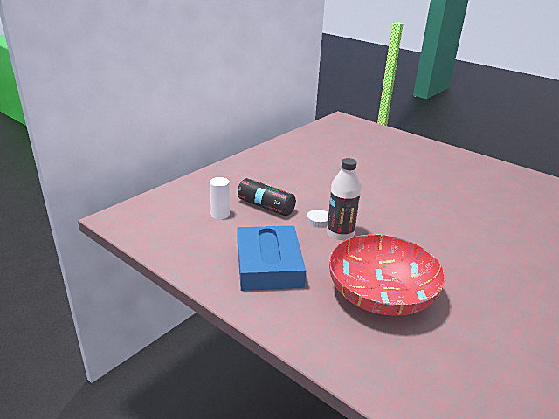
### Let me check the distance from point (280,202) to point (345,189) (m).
0.169

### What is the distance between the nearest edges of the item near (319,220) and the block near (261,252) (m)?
0.075

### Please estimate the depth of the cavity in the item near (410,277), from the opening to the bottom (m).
0.057

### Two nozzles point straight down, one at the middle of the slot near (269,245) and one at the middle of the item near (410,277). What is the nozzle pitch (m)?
0.223

